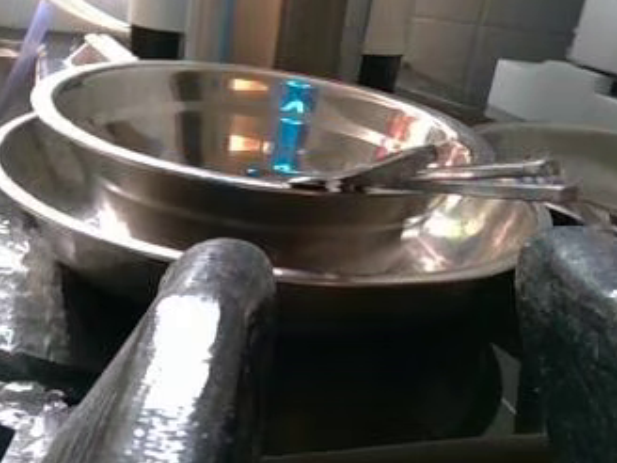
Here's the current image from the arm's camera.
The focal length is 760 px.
In camera coordinates, point (x=442, y=78) has a depth of 717mm.
The steel bowl near (x=247, y=155) and point (x=548, y=300) sit about 200mm from each other.
The nearer to the camera, of the steel bowl near (x=247, y=155) and point (x=179, y=215), is point (x=179, y=215).
Going straight from point (x=442, y=78) to point (x=179, y=215) covers 561mm.
Relative to the camera, point (x=587, y=255) sits at a depth of 83mm.
The depth of point (x=307, y=140) is 279mm.
Between point (x=548, y=300) and point (x=311, y=34), the one more in the foreground is point (x=548, y=300).
The real-world distance between point (x=251, y=292) and point (x=307, y=140) is approximately 202mm.
